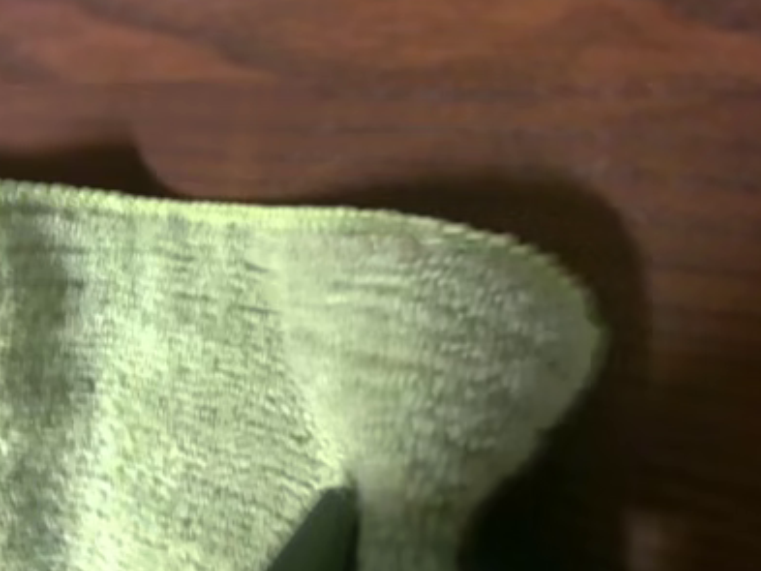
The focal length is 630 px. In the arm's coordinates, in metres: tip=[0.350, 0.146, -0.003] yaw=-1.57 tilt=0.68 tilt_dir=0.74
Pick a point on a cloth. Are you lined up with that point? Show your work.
Cloth: at (101, 372)
Spot straight below the gripper: (397, 535)
Offset right in the picture ≈ -0.081 m
Offset up in the picture ≈ 0.021 m
Picture right, in the arm's axes = (cos(yaw), sin(yaw)) = (cos(-1.57), sin(-1.57)) = (0.001, -1.000)
Picture up, in the arm's axes = (-sin(yaw), cos(yaw)) = (1.000, 0.001)
Move = offset right · picture right + offset up · picture up = -0.081 · (0.001, -1.000) + 0.021 · (1.000, 0.001) = (0.021, 0.081) m
New position = tip + move = (0.350, 0.146) + (0.021, 0.081) = (0.371, 0.227) m
Length of the move = √(0.021² + 0.081²) = 0.084 m
Lined up (within 0.02 m)? 0.084 ≥ 0.02, so no
